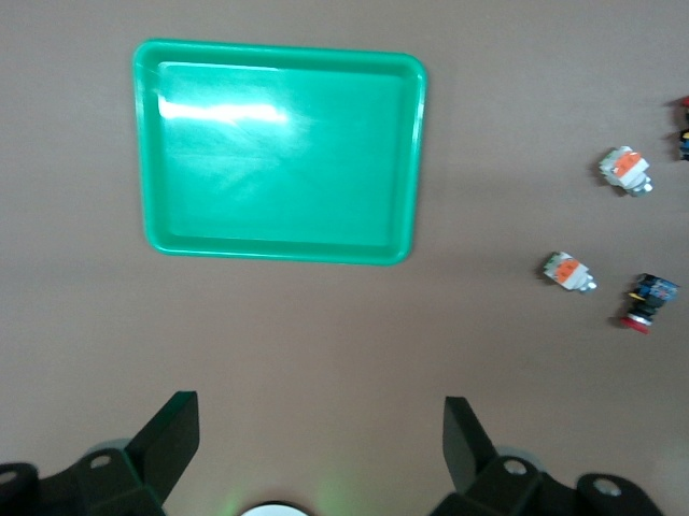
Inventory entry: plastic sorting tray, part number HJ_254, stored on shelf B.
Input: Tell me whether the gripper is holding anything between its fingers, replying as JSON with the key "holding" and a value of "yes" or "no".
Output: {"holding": "no"}
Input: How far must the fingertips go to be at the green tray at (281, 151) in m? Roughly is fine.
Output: I estimate 0.42 metres.
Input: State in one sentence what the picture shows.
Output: The picture shows a robot gripper's view of a green tray and several small, colourful objects on a plain surface.
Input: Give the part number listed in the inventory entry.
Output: HJ_254
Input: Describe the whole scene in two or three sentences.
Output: A shiny green rectangular tray lies empty on a plain greyish-brown surface. To its right are a few small objects, two of them white with orange patches and others dark with blue and red parts. Two black gripper fingers reach in from the bottom of the photo.
